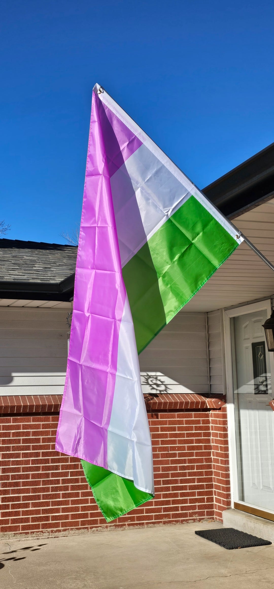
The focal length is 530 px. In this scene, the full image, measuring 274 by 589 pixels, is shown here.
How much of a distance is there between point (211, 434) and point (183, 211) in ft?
18.9

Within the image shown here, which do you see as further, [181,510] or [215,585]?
[181,510]

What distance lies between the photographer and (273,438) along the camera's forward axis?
693 centimetres

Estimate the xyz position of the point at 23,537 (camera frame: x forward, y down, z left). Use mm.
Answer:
(6820, 3135, 1460)

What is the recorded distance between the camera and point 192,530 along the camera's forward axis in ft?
23.8

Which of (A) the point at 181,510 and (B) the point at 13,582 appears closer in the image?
(B) the point at 13,582

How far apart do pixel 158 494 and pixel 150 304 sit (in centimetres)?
536

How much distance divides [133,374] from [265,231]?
2.05 meters

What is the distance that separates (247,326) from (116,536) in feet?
11.1

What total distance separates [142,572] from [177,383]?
307cm

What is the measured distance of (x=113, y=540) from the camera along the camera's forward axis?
22.4 ft

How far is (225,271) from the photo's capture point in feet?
17.9

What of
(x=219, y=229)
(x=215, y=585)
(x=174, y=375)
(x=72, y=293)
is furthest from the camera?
(x=174, y=375)

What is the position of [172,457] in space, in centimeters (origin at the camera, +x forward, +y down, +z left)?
(775, 239, -52)

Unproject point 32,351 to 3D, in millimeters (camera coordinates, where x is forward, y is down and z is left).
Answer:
(7332, 794, 1446)

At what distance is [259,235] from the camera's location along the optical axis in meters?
4.34

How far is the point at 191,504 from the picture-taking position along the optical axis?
7.75 m

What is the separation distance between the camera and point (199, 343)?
329 inches

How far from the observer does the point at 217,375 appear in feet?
26.5

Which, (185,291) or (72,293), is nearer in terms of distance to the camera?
(185,291)

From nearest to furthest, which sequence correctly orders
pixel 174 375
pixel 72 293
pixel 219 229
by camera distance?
1. pixel 219 229
2. pixel 72 293
3. pixel 174 375

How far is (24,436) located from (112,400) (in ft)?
15.3

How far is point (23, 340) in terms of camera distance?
730 centimetres
